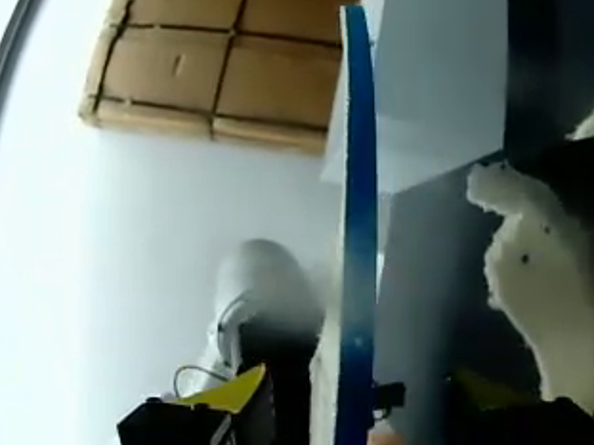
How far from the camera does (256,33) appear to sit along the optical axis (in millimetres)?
1440

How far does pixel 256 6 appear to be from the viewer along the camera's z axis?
1.45 m

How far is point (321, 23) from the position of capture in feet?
4.71

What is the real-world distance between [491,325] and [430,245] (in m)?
0.19

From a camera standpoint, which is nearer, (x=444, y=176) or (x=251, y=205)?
(x=444, y=176)

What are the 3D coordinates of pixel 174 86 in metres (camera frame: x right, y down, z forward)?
(-0.477, -0.509, 1.435)

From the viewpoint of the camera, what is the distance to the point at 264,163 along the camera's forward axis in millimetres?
1553

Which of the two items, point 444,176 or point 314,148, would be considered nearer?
point 444,176

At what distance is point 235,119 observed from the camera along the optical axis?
144.0 centimetres

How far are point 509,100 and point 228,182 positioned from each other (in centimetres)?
129.4

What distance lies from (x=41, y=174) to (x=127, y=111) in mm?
539

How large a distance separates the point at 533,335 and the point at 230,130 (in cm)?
138.7

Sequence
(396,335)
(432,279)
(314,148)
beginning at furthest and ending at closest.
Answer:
(314,148) > (396,335) > (432,279)

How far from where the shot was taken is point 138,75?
1.43m

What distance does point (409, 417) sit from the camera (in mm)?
465

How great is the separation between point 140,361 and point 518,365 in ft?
5.12

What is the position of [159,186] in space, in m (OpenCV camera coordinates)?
(-0.550, -0.143, 1.544)

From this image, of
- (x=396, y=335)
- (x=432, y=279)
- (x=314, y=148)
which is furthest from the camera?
(x=314, y=148)

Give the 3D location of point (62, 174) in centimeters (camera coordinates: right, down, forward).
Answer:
(-102.8, -20.6, 153.6)

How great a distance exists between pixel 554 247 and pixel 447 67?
0.26 metres

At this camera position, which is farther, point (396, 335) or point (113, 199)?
point (113, 199)

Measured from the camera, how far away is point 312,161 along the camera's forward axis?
155.1 cm

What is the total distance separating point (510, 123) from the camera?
1.114 ft
